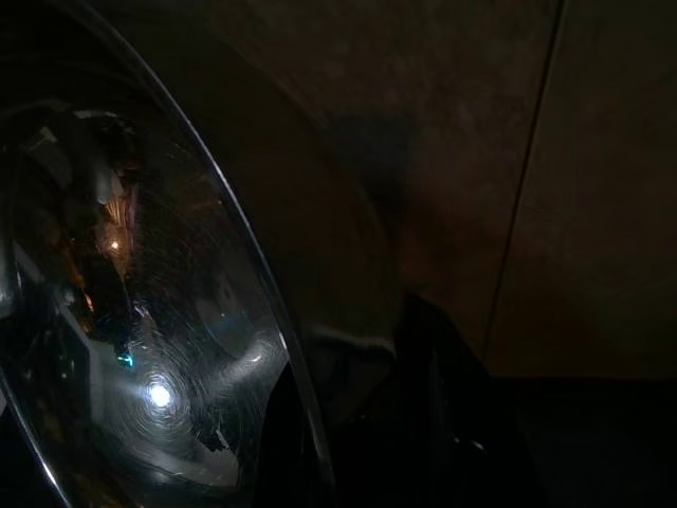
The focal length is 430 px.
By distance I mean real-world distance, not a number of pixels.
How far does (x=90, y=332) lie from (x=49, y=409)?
34 millimetres

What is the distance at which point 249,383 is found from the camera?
0.478 ft

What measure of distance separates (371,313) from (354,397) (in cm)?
1.4

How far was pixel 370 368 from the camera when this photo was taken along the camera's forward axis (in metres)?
0.07

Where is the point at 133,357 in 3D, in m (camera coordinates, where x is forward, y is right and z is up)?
(0.168, -0.080, -0.044)

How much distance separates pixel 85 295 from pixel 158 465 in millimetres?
73

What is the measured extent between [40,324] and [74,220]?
0.05 meters

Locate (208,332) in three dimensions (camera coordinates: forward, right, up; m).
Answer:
(0.150, -0.045, -0.030)

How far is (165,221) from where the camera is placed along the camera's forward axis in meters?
0.14

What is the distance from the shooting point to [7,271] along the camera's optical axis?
155 millimetres

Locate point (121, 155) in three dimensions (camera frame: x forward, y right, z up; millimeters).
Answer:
(129, -66, 28)

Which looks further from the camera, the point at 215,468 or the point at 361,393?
the point at 215,468

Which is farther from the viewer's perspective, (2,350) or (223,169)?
(2,350)

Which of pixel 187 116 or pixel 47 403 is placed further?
pixel 47 403

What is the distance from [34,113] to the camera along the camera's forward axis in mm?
123

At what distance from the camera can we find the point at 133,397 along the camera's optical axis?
17.0 centimetres

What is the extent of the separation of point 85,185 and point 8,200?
27mm

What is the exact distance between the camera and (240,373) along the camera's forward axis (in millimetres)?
147

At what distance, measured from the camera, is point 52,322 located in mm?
166

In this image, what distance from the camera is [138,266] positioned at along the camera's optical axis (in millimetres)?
153
